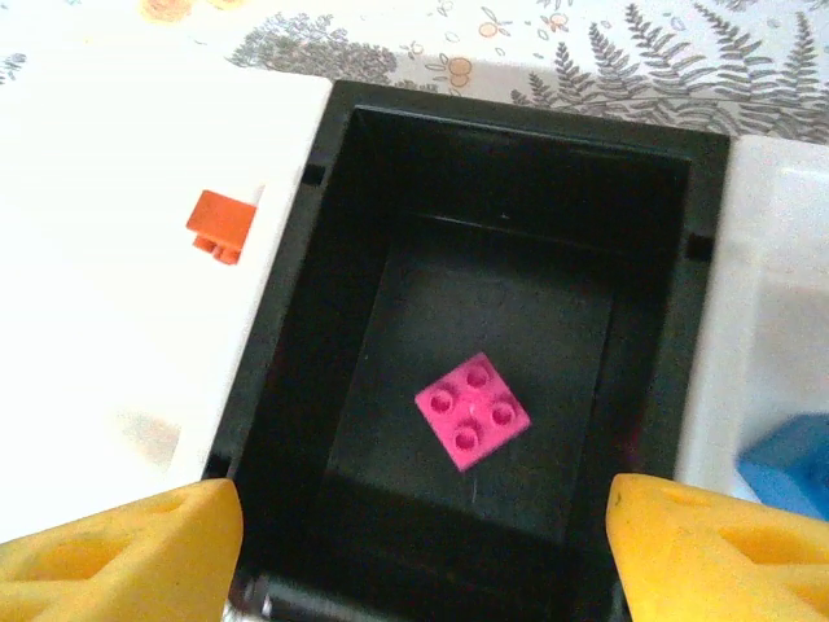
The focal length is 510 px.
> For a person standing opposite the camera and facing it, which side of the blue brick near (x=790, y=460) is the pink brick near (x=473, y=408) on from their point of view, right or left?
Right
> If the pink brick near (x=473, y=408) were moved halfway toward the blue brick near (x=790, y=460), would it then be left of the blue brick near (x=790, y=460) in the camera's view?
Yes
